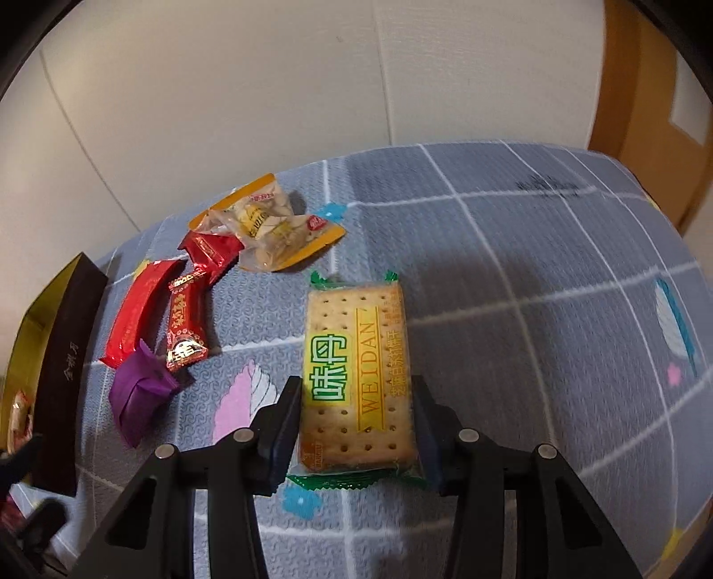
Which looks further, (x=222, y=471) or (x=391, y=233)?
(x=391, y=233)

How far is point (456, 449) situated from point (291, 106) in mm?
332

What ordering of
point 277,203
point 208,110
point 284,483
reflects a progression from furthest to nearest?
point 208,110, point 277,203, point 284,483

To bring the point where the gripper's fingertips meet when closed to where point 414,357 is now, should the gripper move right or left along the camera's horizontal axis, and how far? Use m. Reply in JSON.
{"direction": "right", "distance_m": 0.030}

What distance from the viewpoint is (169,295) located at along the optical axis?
193mm

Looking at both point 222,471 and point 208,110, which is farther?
point 208,110

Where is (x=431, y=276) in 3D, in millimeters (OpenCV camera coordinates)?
(47, -21, 160)

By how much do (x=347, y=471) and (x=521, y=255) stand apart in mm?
166

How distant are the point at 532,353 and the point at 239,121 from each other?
0.349 m

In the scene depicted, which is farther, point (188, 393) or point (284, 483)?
point (188, 393)

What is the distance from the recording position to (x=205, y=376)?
148 mm

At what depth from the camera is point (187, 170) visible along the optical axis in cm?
26.9

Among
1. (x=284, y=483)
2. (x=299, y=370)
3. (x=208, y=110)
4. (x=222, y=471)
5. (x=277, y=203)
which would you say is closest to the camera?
(x=222, y=471)

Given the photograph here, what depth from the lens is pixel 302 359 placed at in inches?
5.71

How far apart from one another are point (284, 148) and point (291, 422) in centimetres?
30.7

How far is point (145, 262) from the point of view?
22.8 cm

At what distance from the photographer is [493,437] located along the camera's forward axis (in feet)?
0.350

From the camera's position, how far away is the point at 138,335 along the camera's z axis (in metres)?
0.161

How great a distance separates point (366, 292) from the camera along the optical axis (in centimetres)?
13.6

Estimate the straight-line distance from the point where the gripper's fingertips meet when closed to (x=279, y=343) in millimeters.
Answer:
53

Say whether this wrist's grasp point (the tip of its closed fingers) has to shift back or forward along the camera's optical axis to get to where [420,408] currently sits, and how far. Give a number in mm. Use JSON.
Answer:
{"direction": "back", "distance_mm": 34}

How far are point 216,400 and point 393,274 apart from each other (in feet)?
0.415

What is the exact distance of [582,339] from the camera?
4.72 inches

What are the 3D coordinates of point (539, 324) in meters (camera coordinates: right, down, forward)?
(0.107, 0.007, 0.131)

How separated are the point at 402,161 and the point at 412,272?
0.144 meters

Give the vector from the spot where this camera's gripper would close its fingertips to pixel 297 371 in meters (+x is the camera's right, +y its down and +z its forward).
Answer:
(-0.031, -0.004, 0.012)

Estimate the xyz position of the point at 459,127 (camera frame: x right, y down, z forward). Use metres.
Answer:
(0.135, -0.236, 0.274)
